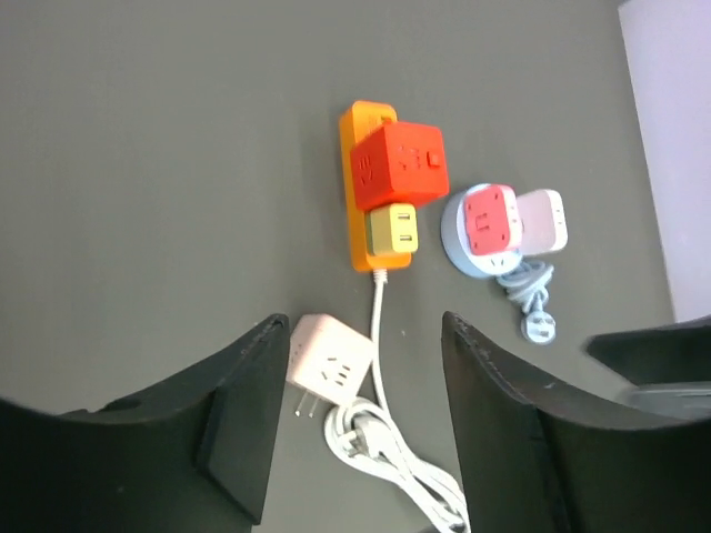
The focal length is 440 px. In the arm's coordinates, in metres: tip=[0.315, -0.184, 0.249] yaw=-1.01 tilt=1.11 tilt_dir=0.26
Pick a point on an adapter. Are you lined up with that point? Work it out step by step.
Adapter: pixel (541, 213)
Where the gripper would land if lowered vertically: (222, 330)
Error right in the image ≈ 0.299 m
Error up in the image ≈ 0.119 m
Image right, in the arm's axes = (cos(yaw), sin(yaw)) = (cos(-1.01), sin(-1.01)) = (0.532, -0.847)
Image up, in the arm's axes = (-sin(yaw), cos(yaw)) = (0.847, 0.532)
Move = error right · image right + error up · image up = 0.299 · (0.532, -0.847) + 0.119 · (0.847, 0.532) = (0.260, -0.190) m
Goal = tip + move = (0.315, -0.184) + (0.260, -0.190) = (0.575, -0.374) m
Distance to move = √(0.260² + (-0.190)²) = 0.322 m
Lined up (within 0.02 m)? 0.322 ≥ 0.02, so no
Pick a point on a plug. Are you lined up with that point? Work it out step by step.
Plug: pixel (391, 224)
Where the gripper would land if lowered vertically: (222, 330)
Error right in the image ≈ 0.113 m
Error up in the image ≈ 0.084 m
Image right, in the arm's axes = (cos(yaw), sin(yaw)) = (cos(-1.01), sin(-1.01)) = (0.532, -0.847)
Image up, in the arm's axes = (-sin(yaw), cos(yaw)) = (0.847, 0.532)
Move = error right · image right + error up · image up = 0.113 · (0.532, -0.847) + 0.084 · (0.847, 0.532) = (0.131, -0.051) m
Goal = tip + move = (0.315, -0.184) + (0.131, -0.051) = (0.446, -0.235) m
Distance to move = √(0.131² + (-0.051)²) = 0.141 m
Lined up (within 0.02 m)? 0.141 ≥ 0.02, so no
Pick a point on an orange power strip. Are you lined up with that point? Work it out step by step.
Orange power strip: pixel (363, 117)
Where the gripper would land if lowered vertically: (222, 330)
Error right in the image ≈ 0.111 m
Error up in the image ≈ 0.196 m
Image right, in the arm's axes = (cos(yaw), sin(yaw)) = (cos(-1.01), sin(-1.01)) = (0.532, -0.847)
Image up, in the arm's axes = (-sin(yaw), cos(yaw)) = (0.847, 0.532)
Move = error right · image right + error up · image up = 0.111 · (0.532, -0.847) + 0.196 · (0.847, 0.532) = (0.225, 0.010) m
Goal = tip + move = (0.315, -0.184) + (0.225, 0.010) = (0.540, -0.174) m
Distance to move = √(0.225² + 0.010²) = 0.225 m
Lined up (within 0.02 m)? 0.225 ≥ 0.02, so no
